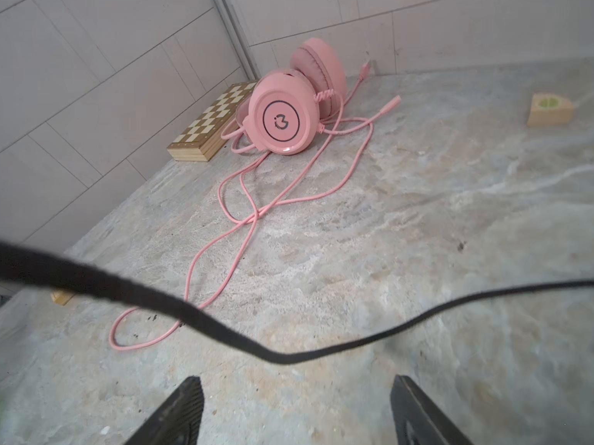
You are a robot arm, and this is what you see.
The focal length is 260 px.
Q: you're the gripper. is the pink plastic over-ear headphones near (x=299, y=97) less than 20 cm from your fingertips? (yes/no)
A: No.
